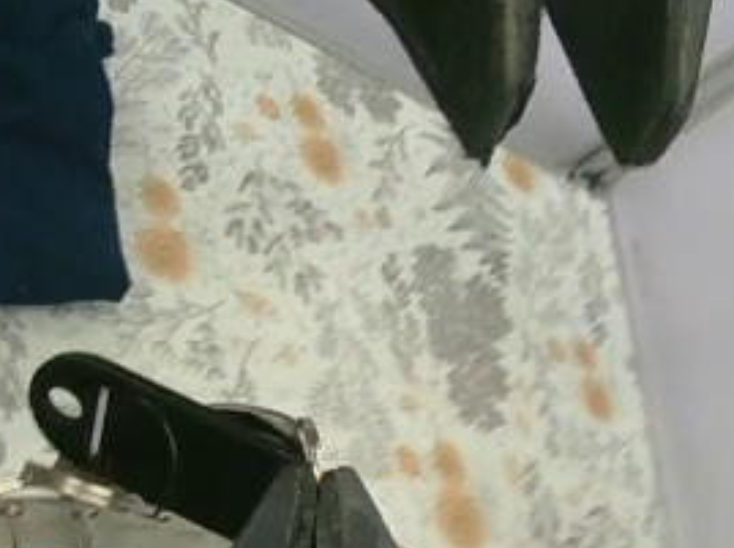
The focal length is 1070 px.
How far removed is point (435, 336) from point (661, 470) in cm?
25.8

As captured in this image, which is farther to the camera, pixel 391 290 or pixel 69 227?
pixel 391 290

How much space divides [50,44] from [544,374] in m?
0.45

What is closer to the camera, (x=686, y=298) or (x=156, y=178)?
(x=156, y=178)

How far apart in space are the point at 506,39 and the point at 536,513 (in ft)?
2.20

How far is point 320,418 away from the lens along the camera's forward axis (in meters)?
0.67

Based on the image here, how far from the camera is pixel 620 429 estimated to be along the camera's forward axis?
2.906ft

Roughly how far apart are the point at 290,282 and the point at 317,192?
0.09 meters

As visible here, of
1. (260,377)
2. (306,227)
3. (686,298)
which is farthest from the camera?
(686,298)

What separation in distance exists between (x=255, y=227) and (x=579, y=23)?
565 millimetres

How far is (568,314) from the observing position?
2.993ft

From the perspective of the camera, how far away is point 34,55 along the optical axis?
0.59 m

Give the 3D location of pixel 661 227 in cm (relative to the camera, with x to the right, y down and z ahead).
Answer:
(27.2, -4.2, 100.6)

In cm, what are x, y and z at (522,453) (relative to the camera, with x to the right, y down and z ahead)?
(11.4, 13.3, 78.6)

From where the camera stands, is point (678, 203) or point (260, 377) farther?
point (678, 203)

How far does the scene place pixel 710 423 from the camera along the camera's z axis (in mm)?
894

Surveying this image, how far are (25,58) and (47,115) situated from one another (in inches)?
1.39

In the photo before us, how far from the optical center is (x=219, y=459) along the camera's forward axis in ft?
0.49

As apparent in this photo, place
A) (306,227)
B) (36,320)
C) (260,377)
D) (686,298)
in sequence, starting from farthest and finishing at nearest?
(686,298)
(306,227)
(260,377)
(36,320)

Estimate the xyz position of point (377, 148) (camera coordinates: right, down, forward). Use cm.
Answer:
(0.8, -9.6, 84.4)

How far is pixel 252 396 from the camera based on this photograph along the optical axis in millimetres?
642

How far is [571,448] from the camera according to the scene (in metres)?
0.83

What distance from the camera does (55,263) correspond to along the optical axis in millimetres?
562
